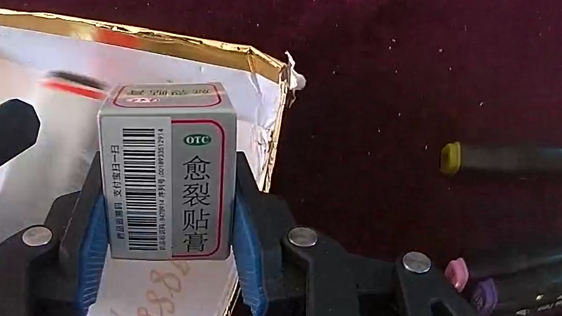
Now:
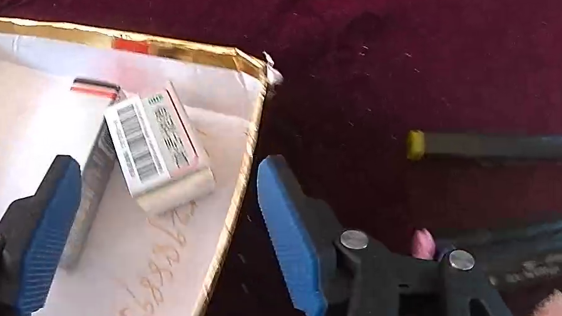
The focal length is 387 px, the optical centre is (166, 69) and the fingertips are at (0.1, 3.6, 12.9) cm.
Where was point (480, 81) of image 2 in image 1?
[511, 82]
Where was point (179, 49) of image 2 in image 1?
[183, 45]
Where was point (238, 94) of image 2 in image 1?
[250, 97]
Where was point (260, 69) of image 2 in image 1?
[278, 70]
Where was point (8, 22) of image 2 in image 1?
out of view
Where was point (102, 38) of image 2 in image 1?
[92, 30]
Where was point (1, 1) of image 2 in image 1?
out of view
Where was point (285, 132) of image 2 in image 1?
[303, 140]
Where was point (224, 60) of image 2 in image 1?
[236, 58]
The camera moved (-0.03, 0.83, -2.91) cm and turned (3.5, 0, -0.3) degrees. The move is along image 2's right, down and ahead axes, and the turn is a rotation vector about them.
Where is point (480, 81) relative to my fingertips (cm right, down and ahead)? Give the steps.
In image 1: (511, 82)
Lens distortion: too large to triangulate
Estimated depth ≈ 16.3 cm
Right of the camera ≈ 17.6 cm
Down from the camera ≈ 0.7 cm
From the fingertips = (right, down, depth) − fingertips = (17.6, 0.7, 16.3) − (0.1, 3.6, 12.9) = (17.5, -2.9, 3.4) cm
If I closed now, would that point be between the fingertips? no
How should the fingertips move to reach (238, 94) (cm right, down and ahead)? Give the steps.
In image 1: (250, 97)
Lens distortion: small
Without the rotation = (250, 97) rotated by (-3.5, 0, 0.3) degrees = (250, 121)
Parallax in y = 121 − 94 = 27 px
Pixels from centre = 121 − 69 = 52 px
Depth = (focal length × move down − pixels from centre × move ahead) / parallax = (387 × 0.83 − 52 × (-2.91)) / 27 = (321.21 − (-151.32)) / 27 = 472.53 / 27 = 17.5 cm
Right of the camera = (x − centre x) × depth / focal length = (238 − 166) × 17.5 / 387 = 3.3 cm
Down from the camera = (y − centre y) × depth / focal length = (94 − 69) × 17.5 / 387 = 1.1 cm
From the fingertips = (right, down, depth) − fingertips = (3.3, 1.1, 17.5) − (0.1, 3.6, 12.9) = (3.2, -2.5, 4.6) cm
If I closed now, would that point be between the fingertips? no
